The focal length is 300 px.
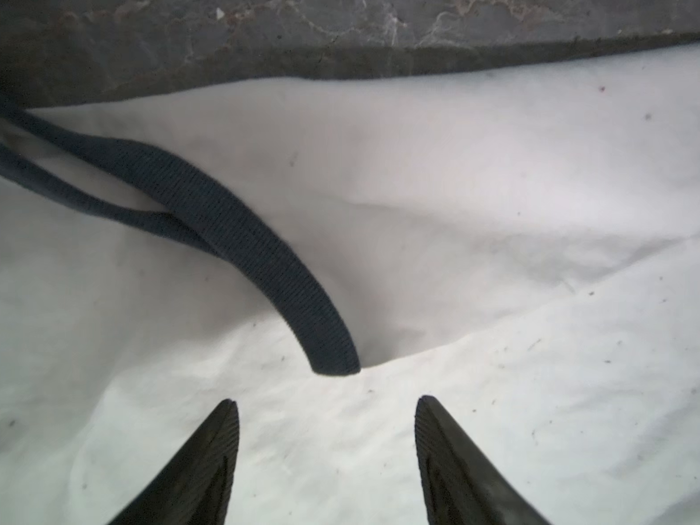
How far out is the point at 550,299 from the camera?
0.470ft

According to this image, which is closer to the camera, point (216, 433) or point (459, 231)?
point (216, 433)

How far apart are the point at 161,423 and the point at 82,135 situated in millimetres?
116

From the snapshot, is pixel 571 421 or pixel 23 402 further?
pixel 571 421

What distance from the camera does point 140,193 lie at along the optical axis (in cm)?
10.3

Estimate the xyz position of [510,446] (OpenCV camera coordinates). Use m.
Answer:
(0.080, 0.087, 0.160)

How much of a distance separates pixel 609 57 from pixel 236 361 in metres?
0.198

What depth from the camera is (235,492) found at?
0.142m

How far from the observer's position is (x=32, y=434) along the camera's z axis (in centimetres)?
12.1

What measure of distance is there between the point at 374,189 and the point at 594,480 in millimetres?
191

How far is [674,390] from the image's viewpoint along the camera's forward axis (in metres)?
0.169

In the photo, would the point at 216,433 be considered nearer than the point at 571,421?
Yes

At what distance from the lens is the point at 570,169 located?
131 millimetres

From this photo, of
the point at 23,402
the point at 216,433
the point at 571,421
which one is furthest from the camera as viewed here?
the point at 571,421

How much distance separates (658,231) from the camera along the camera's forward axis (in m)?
0.144

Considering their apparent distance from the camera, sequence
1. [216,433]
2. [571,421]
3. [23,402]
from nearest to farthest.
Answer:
[216,433], [23,402], [571,421]

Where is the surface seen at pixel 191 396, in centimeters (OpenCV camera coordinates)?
(-7.2, 5.7, 13.1)

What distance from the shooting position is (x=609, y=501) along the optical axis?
0.588 ft

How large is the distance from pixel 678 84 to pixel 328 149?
14.9 centimetres

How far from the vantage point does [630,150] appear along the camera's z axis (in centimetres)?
13.4

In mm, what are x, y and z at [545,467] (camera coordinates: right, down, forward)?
(101, 100, 167)

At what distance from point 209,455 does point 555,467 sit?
180mm

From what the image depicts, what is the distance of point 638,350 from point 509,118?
127 millimetres
